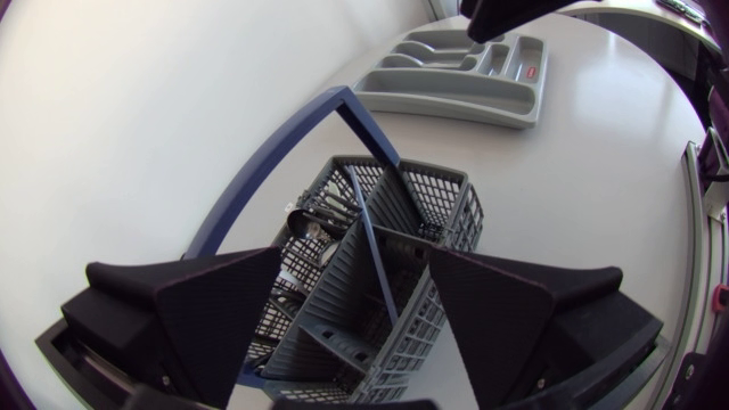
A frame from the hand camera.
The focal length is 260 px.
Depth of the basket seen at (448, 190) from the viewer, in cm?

Approx. 21.0 cm.

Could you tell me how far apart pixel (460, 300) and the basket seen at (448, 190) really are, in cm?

Approx. 14.8 cm.

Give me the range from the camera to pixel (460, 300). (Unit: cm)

Approx. 7.3 cm.

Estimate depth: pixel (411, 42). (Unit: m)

Approx. 0.531 m.

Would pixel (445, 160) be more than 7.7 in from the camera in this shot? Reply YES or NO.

YES.

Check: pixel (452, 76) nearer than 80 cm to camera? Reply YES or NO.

YES.

